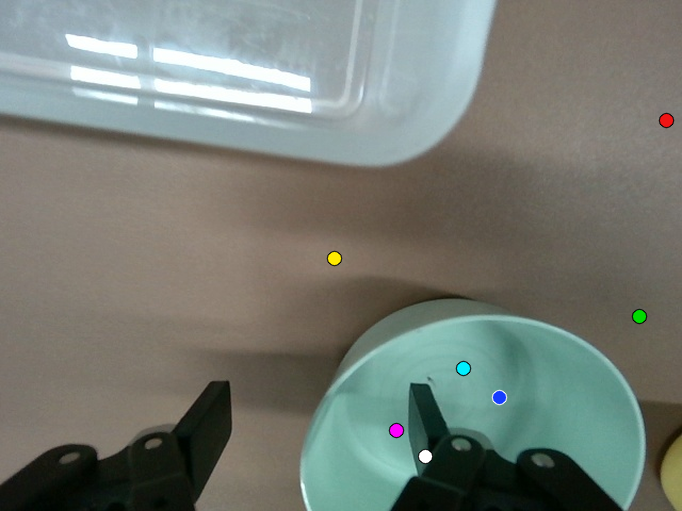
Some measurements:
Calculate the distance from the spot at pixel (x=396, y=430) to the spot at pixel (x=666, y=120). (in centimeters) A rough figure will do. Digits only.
16

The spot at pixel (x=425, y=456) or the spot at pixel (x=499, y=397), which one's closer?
spot at pixel (x=425, y=456)

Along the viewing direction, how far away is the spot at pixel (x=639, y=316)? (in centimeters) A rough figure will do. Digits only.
17

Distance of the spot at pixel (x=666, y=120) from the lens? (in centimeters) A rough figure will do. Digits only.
15

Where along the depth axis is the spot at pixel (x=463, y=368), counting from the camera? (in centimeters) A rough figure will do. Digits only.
17

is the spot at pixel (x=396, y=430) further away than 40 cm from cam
No.

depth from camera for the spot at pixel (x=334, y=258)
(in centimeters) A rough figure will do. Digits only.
16

